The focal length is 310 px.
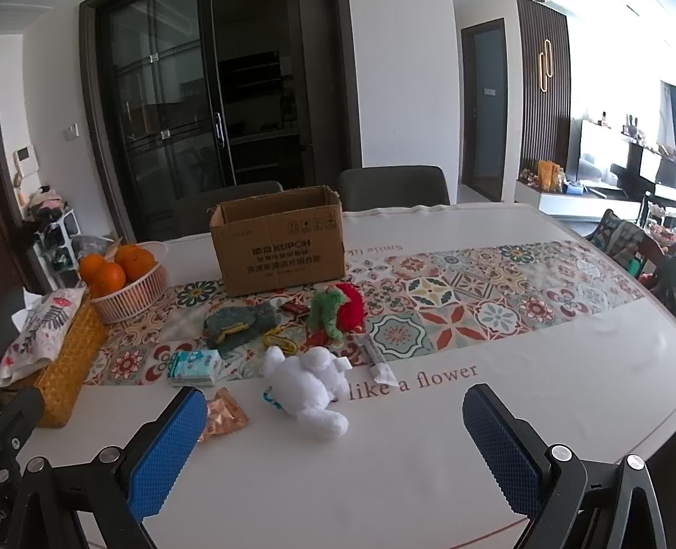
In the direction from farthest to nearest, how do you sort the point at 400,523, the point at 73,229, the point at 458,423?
the point at 73,229, the point at 458,423, the point at 400,523

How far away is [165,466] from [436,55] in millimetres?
1913

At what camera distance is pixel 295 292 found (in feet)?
1.906

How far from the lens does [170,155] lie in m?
1.565

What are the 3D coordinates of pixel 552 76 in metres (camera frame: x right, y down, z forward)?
(2.039, -1.954, 1.967)

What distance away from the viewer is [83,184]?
4.637ft

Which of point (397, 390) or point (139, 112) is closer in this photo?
point (397, 390)

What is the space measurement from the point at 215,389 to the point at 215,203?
0.663 m

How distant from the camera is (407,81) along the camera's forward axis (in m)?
1.427

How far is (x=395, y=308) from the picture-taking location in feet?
1.705

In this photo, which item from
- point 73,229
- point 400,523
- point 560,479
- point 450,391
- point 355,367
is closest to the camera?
point 560,479

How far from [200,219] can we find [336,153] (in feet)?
3.829

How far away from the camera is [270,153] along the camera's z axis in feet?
7.635

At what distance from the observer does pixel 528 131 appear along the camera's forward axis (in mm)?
2318

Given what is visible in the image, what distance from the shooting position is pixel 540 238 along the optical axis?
721 mm

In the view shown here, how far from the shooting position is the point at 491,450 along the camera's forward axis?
0.256 ft

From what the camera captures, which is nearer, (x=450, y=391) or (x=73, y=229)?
(x=450, y=391)

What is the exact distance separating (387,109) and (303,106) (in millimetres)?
505

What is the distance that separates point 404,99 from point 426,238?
1.155m

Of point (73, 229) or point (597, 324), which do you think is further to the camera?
point (73, 229)

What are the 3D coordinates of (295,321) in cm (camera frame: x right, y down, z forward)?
(-7.1, 7.7, 50.9)

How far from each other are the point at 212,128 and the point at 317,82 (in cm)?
66.1

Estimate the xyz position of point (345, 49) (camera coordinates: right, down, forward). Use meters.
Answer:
(0.043, -1.183, 1.310)
